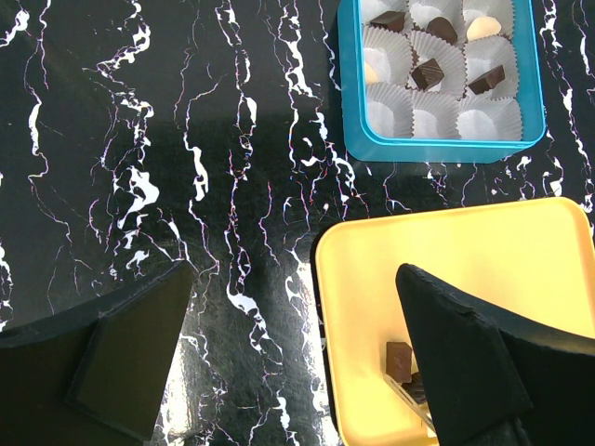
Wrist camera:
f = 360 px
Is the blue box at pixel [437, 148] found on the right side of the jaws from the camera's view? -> Yep
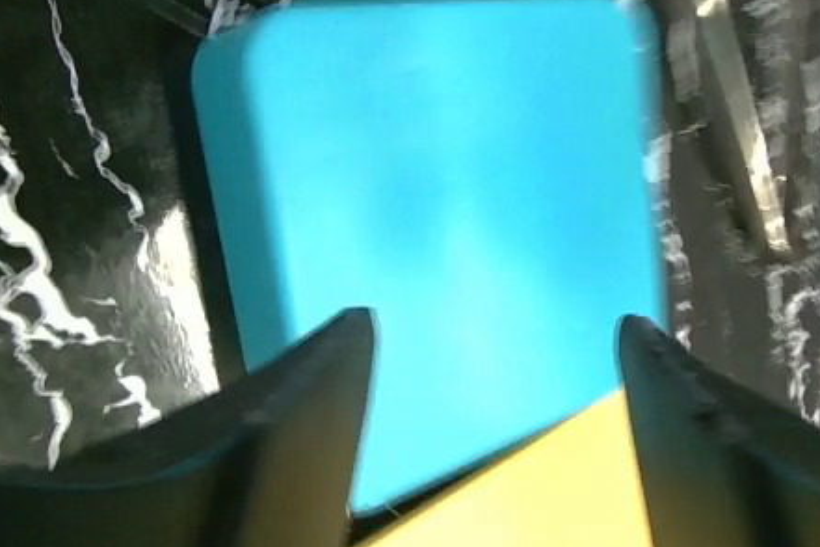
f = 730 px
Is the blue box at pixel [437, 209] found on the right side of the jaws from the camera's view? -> Nope
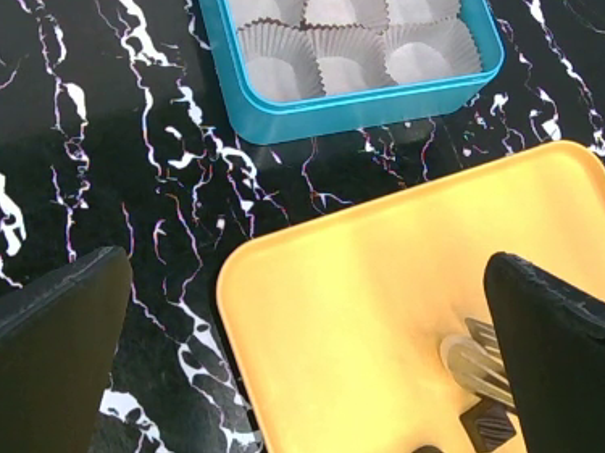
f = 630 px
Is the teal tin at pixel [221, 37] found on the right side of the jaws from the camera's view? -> Nope
